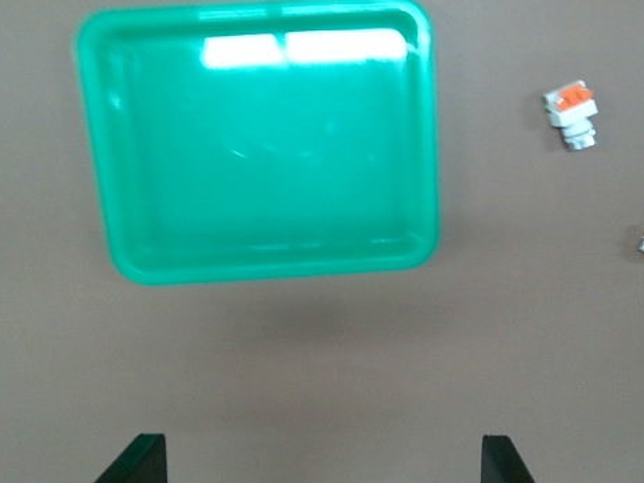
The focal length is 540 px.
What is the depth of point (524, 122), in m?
0.550
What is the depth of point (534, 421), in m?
0.630
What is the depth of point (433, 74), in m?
0.511
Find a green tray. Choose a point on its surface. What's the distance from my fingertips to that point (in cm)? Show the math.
Where the fingertips would meet: at (325, 446), depth ≈ 16.4 cm
Green tray: at (264, 147), depth ≈ 54.6 cm
Forward = object depth − fingertip depth = 54.6 − 16.4 = 38.2 cm
Right of the fingertips ≈ -8.6 cm
Down from the fingertips ≈ -16.1 cm
Total distance = √(forward² + right² + down²) = √(38.2² + (-8.6)² + (-16.1)²) = 42.3 cm
